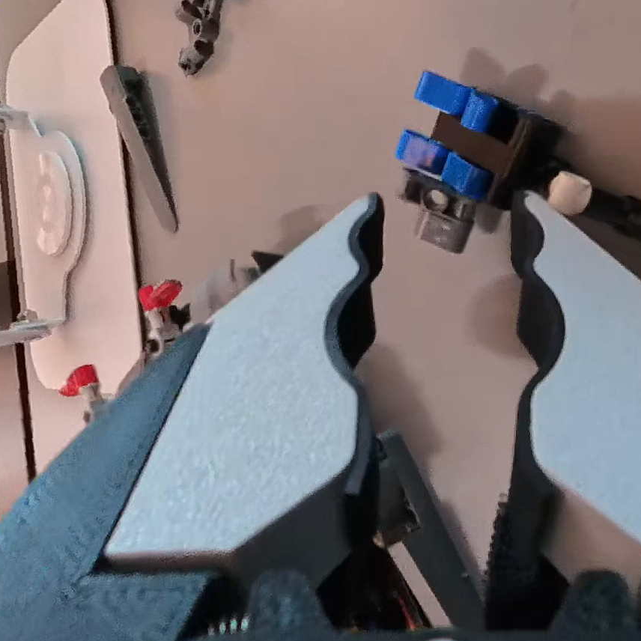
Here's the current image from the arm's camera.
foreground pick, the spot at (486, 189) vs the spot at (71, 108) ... the spot at (486, 189)
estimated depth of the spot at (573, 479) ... 0.067 meters
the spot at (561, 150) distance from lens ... 0.143 meters
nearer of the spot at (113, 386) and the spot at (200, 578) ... the spot at (200, 578)
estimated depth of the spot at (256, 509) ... 0.072 meters
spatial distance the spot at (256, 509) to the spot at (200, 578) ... 0.008 meters
